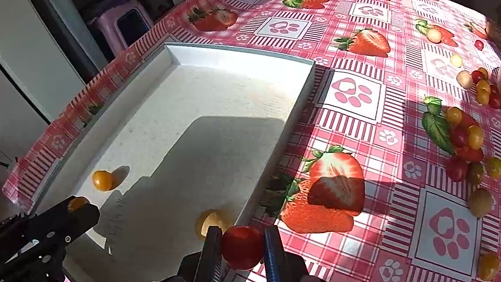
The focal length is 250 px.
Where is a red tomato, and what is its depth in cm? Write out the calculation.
Pixel: (241, 247)
Edges: (242, 225), (242, 270)
Size in pixels = 270 − 225 = 45 px
Physical size ≈ 2.1 cm
Depth = focal length × physical size ÷ size in pixels = 250 × 2.1 ÷ 45 = 11.7 cm
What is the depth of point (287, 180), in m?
0.207
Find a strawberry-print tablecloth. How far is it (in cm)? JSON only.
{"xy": [371, 144], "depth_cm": 20.9}
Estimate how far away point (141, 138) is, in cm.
26.0
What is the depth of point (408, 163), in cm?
19.2
